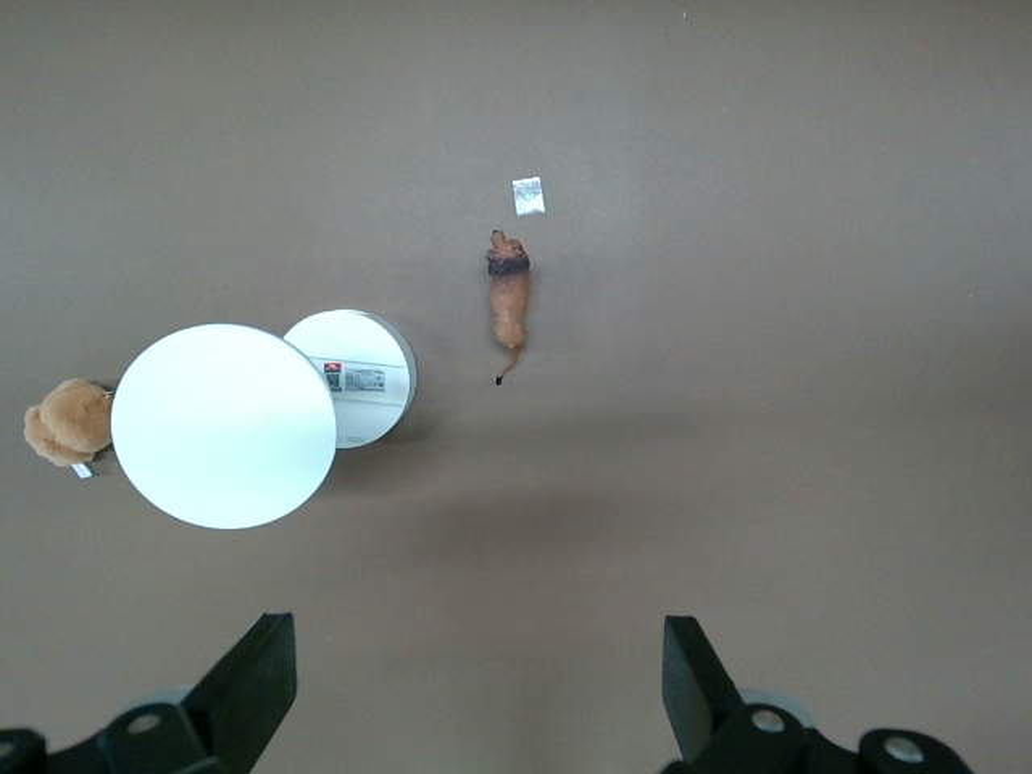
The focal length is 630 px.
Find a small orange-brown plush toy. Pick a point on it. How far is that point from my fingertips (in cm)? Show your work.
Where the fingertips would meet: pixel (481, 630), depth: about 16.4 cm
Small orange-brown plush toy: pixel (70, 426), depth: about 52.0 cm
Forward = object depth - fingertip depth = 52.0 - 16.4 = 35.6 cm
Right of the fingertips: about -36.9 cm
Down from the fingertips: about -3.5 cm
Straight-line distance = sqrt(forward^2 + right^2 + down^2) = sqrt(35.6^2 + (-36.9)^2 + (-3.5)^2) = 51.4 cm
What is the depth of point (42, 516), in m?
0.578
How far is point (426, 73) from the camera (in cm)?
52.0
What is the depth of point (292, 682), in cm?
14.9
